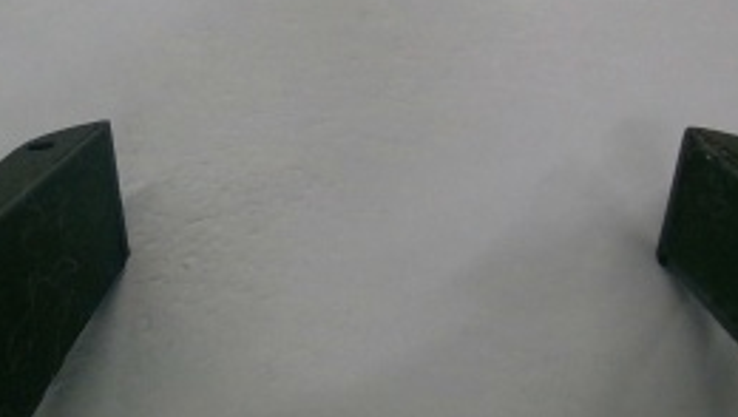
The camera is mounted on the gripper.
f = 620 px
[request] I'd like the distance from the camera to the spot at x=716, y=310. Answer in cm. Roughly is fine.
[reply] roughly 8cm
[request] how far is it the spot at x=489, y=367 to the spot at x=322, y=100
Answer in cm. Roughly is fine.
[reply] roughly 5cm
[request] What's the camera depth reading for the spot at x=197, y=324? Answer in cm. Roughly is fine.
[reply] roughly 9cm
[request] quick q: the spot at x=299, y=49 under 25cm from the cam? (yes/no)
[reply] yes
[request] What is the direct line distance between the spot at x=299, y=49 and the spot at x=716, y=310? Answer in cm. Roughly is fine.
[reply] roughly 8cm
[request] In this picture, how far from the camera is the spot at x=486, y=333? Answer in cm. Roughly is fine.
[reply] roughly 10cm
